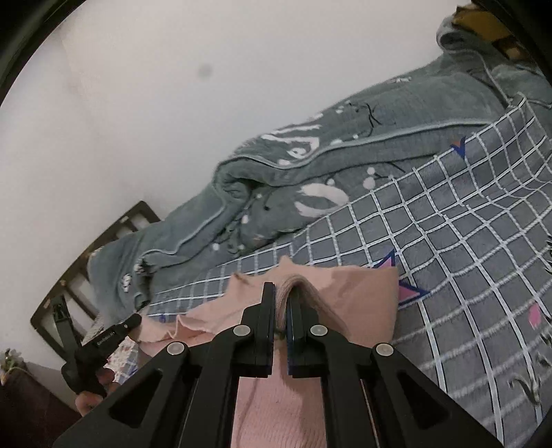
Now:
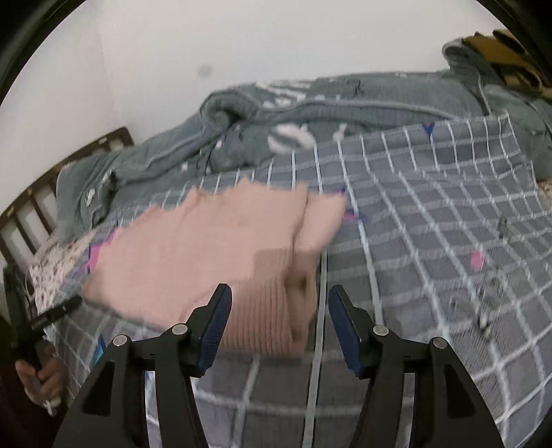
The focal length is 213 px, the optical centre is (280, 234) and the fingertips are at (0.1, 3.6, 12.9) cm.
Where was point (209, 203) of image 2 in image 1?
[254, 288]
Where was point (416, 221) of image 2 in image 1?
[475, 284]
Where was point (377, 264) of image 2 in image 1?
[443, 356]
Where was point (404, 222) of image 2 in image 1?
[464, 290]
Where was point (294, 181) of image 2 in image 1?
[338, 250]
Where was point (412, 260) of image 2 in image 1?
[476, 343]
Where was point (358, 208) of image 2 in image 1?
[412, 274]
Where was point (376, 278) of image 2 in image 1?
[443, 374]
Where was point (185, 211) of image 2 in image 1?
[231, 299]
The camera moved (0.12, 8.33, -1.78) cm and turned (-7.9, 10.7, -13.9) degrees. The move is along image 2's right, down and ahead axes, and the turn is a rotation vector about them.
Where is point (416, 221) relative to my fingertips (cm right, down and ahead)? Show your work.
Same point in image 1: (475, 284)
Lens distortion: too large to triangulate
Depth by eye ≈ 19.4 cm
Right of the camera ≈ 14.6 cm
Down from the camera ≈ -1.4 cm
From the fingertips = (right, down, depth) - fingertips = (14.6, -1.4, 19.4) - (0.1, 3.6, 12.9) = (14.5, -5.0, 6.5) cm
Between the fingers? no
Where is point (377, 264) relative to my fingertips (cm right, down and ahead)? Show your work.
Same point in image 1: (443, 356)
Lens distortion: too large to triangulate
Depth by eye ≈ 17.2 cm
Right of the camera ≈ 8.5 cm
Down from the camera ≈ 2.6 cm
From the fingertips = (right, down, depth) - fingertips = (8.5, 2.6, 17.2) - (0.1, 3.6, 12.9) = (8.4, -1.0, 4.3) cm
Between the fingers? no
